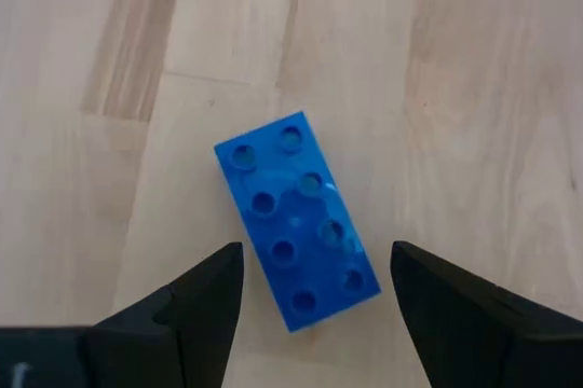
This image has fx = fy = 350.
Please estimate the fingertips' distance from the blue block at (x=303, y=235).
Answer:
8 mm
